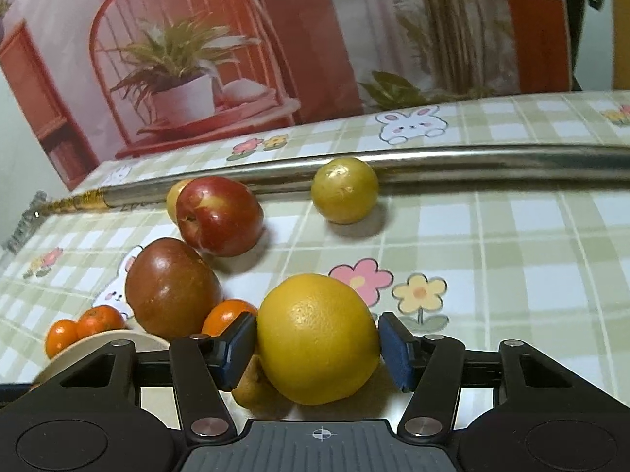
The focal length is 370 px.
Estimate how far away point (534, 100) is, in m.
0.35
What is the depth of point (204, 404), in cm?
6.5
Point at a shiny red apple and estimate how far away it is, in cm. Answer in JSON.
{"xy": [219, 214], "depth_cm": 25.4}
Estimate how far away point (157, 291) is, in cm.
20.2
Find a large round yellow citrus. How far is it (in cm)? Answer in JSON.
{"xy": [319, 346], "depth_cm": 12.6}
